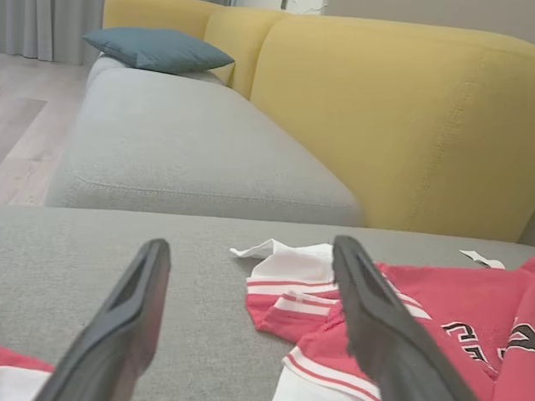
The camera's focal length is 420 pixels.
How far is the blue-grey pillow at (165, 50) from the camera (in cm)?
176.8
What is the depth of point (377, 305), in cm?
8.0
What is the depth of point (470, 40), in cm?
70.1
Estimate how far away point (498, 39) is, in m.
0.703
